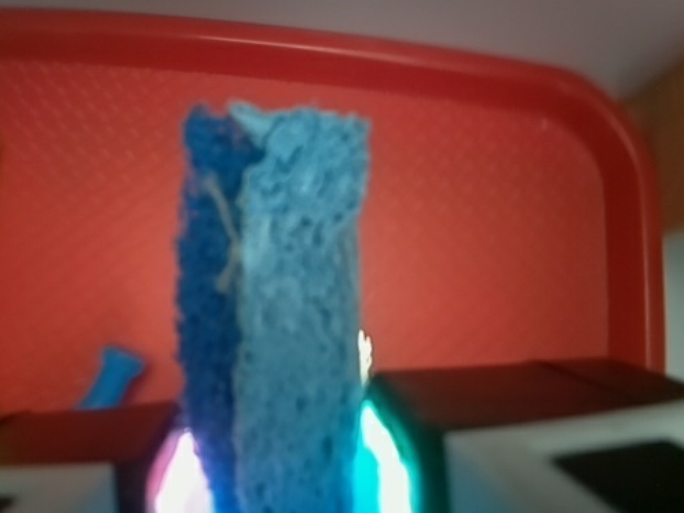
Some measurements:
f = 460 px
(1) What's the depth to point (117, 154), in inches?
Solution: about 7.7 in
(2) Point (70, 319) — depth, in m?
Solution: about 0.177 m
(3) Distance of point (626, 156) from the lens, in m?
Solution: about 0.227 m
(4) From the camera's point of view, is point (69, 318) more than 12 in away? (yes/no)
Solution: no
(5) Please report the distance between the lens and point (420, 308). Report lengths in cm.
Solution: about 20.6 cm
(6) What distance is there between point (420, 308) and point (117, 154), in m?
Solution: about 0.153 m
